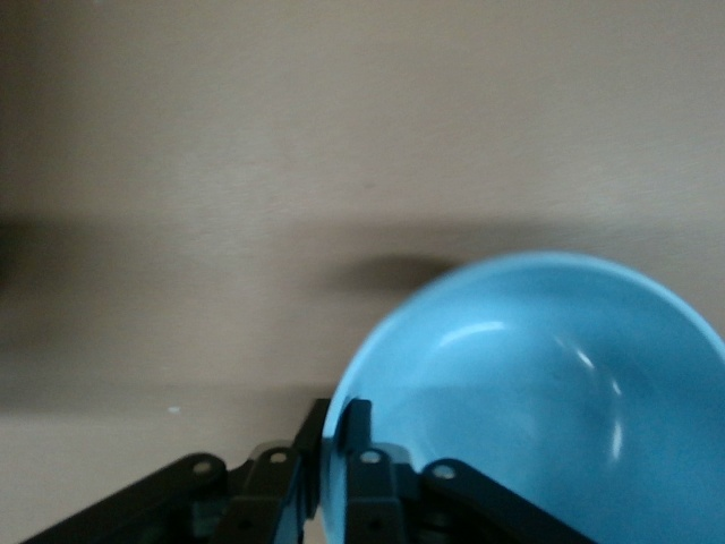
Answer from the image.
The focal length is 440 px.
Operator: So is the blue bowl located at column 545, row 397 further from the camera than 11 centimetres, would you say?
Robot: Yes
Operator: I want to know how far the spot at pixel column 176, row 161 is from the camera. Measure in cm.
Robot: Maybe 17.5 centimetres.
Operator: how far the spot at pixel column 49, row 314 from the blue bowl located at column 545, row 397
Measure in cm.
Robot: 20.9 centimetres
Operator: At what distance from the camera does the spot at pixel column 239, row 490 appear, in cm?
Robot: Roughly 11.0 centimetres from the viewpoint.
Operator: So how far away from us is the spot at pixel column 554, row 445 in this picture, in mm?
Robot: Estimated at 181 millimetres.
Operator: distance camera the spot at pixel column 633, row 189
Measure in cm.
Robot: Looks like 17.9 centimetres.
